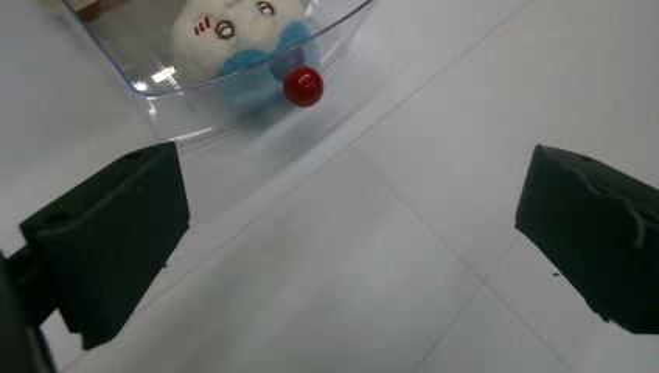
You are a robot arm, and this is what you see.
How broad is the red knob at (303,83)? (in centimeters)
1.6 cm

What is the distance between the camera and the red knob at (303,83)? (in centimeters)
14.1 cm

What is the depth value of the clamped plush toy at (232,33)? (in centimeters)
14.0 cm

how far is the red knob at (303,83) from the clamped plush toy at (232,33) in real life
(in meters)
0.036 m

